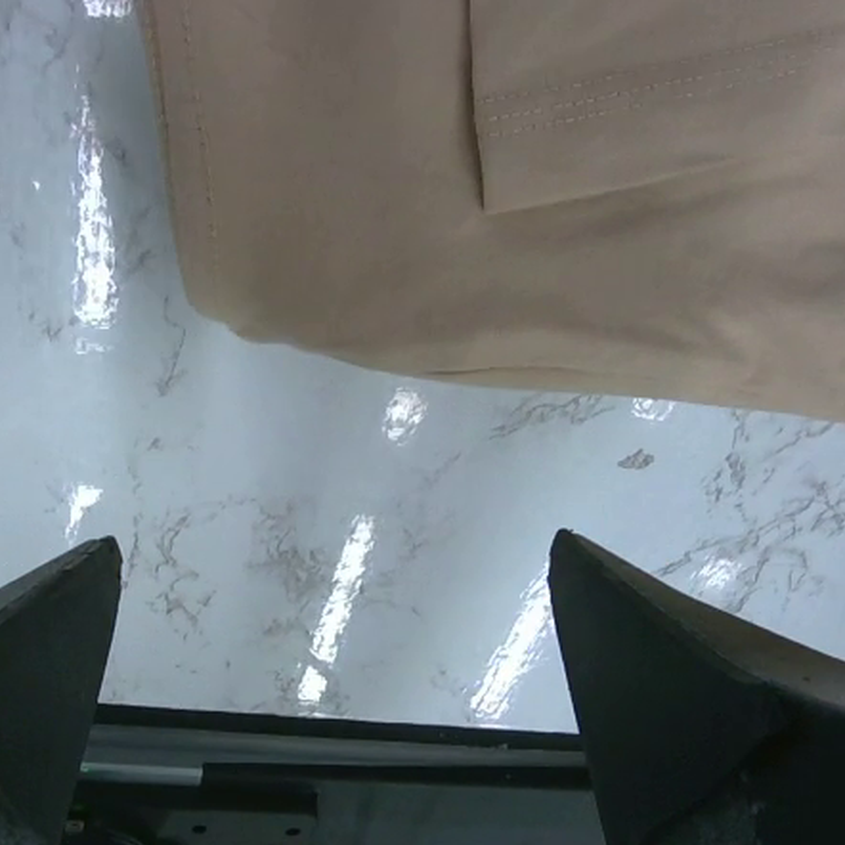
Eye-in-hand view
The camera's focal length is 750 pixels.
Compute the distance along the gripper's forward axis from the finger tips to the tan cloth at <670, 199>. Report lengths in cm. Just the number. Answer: 8.8
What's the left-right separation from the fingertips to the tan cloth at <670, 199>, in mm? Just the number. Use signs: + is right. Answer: 84
